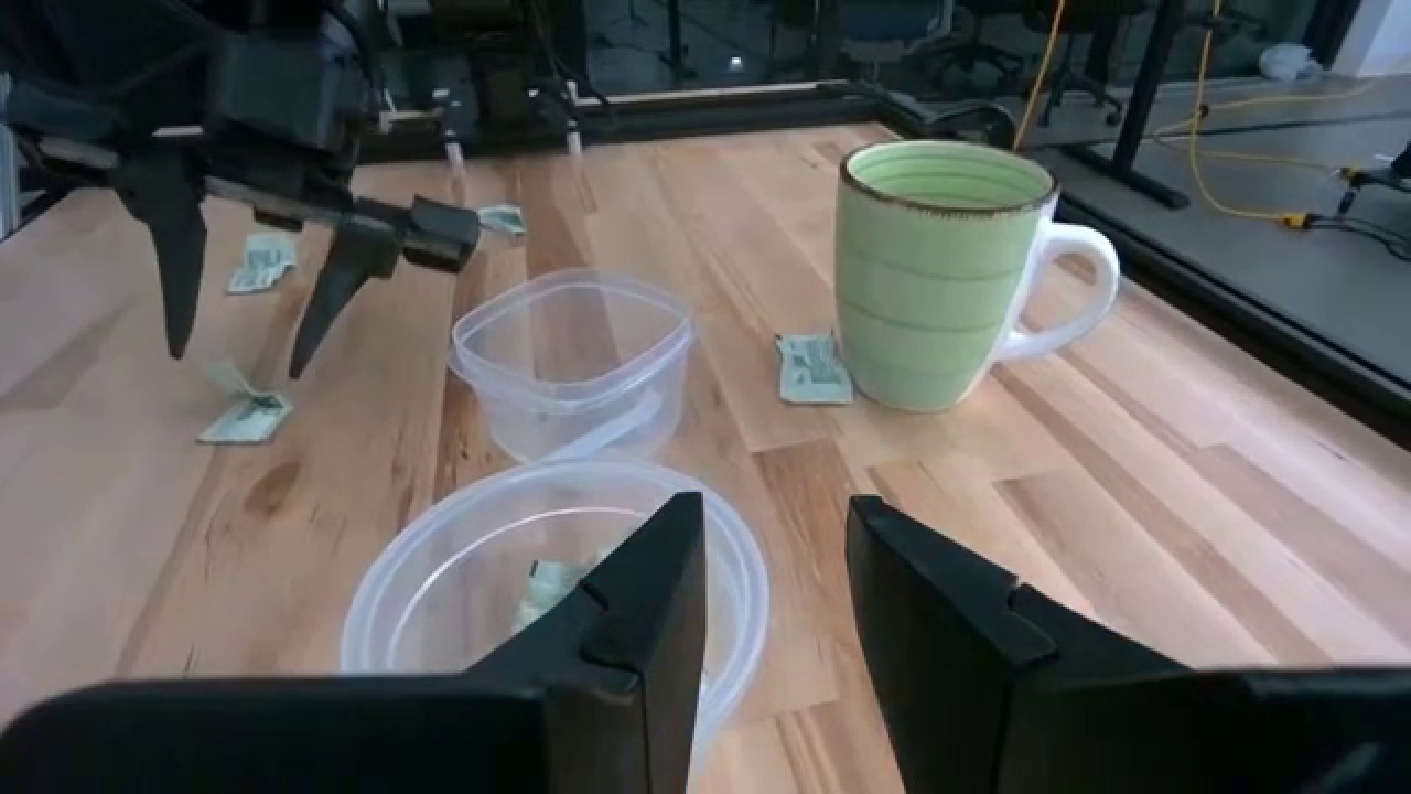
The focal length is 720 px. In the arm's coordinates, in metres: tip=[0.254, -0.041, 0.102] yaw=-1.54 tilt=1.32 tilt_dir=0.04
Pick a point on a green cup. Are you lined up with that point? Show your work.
Green cup: at (935, 287)
Spot straight below the gripper: below the image
Offset right in the image: about 0.073 m
Offset up in the image: about 0.176 m
Image right, in the arm's axes = (cos(yaw), sin(yaw)) = (cos(-1.54), sin(-1.54)) = (0.031, -1.000)
Image up, in the arm's axes = (-sin(yaw), cos(yaw)) = (1.000, 0.031)
Move = offset right * image right + offset up * image up = 0.073 * (0.031, -1.000) + 0.176 * (1.000, 0.031) = (0.178, -0.068) m
Target = tip + move = (0.254, -0.041) + (0.178, -0.068) = (0.432, -0.109) m
Length of the move = sqrt(0.178^2 + (-0.068)^2) = 0.191 m
Lined up (within 0.02 m)? 0.191 >= 0.02, so no
